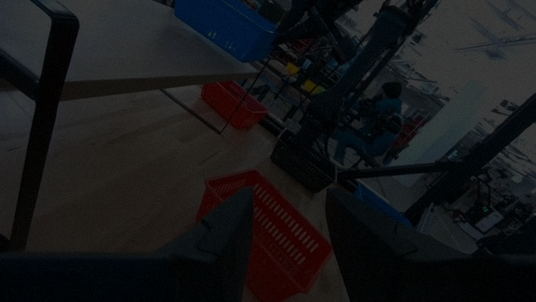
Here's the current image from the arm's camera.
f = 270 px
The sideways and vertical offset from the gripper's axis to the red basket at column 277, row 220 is 0.1 centimetres left and 15.9 centimetres down.
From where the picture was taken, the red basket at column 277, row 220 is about 37.5 centimetres away.
